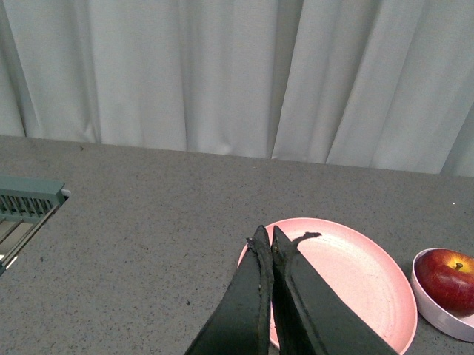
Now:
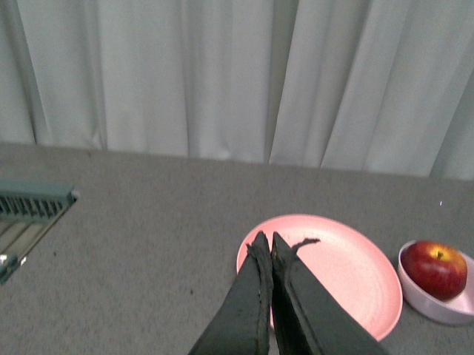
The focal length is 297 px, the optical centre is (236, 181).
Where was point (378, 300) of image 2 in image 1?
[389, 313]
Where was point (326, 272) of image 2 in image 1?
[333, 281]
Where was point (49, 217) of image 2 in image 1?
[39, 215]
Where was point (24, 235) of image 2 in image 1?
[11, 236]
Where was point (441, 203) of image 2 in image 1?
[453, 204]
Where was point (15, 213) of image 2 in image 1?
[3, 211]
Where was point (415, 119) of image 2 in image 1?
[429, 113]
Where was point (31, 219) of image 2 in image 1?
[20, 218]
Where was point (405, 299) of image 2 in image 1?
[420, 313]
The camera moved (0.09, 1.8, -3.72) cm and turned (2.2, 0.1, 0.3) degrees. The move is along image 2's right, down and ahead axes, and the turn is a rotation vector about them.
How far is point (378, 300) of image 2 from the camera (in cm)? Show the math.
Match in image 1: (389, 313)
Lens distortion: small
Corrected for the turn = (389, 313) rotated by (-2.2, -0.1, -0.3) degrees = (392, 326)
Shift in y = 326 − 300 = 26 px
Pixels from centre = 326 − 181 = 145 px
Depth = (focal length × move down − pixels from centre × move ahead) / shift = (297 × 1.8 − 145 × (-3.72)) / 26 = (534.6 − (-539.4)) / 26 = 1074 / 26 = 41.3 cm
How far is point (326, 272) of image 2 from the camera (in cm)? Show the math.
Match in image 1: (333, 281)
Lens distortion: small
Corrected for the turn = (333, 281) rotated by (-2.2, -0.1, -0.3) degrees = (334, 293)
Shift in y = 293 − 272 = 21 px
Pixels from centre = 293 − 181 = 112 px
Depth = (focal length × move down − pixels from centre × move ahead) / shift = (297 × 1.8 − 112 × (-3.72)) / 21 = (534.6 − (-416.64)) / 21 = 951.24 / 21 = 45.3 cm
